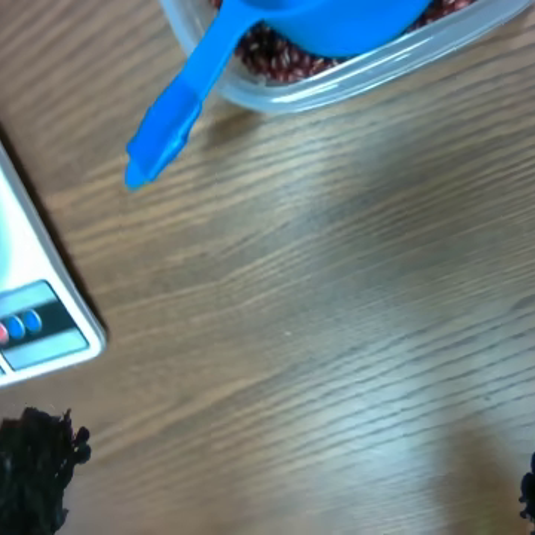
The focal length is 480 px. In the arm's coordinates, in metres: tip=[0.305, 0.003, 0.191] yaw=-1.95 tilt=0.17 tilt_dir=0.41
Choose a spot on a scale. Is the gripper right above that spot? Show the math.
Scale: pixel (12, 327)
Where the gripper would land: (350, 221)
Gap right in the image ~ -0.220 m
Gap up in the image ~ -0.074 m
Image right, in the arm's axes = (cos(yaw), sin(yaw)) = (cos(-1.95), sin(-1.95)) = (-0.370, -0.929)
Image up, in the arm's axes = (-sin(yaw), cos(yaw)) = (0.929, -0.370)
Move = gap right * image right + gap up * image up = -0.220 * (-0.370, -0.929) + (-0.074) * (0.929, -0.370) = (0.013, 0.232) m
Target = tip + move = (0.305, 0.003) + (0.013, 0.232) = (0.318, 0.235) m
Length of the move = sqrt(0.013**2 + 0.232**2) = 0.232 m
Lined up (within 0.02 m)? 0.232 >= 0.02, so no
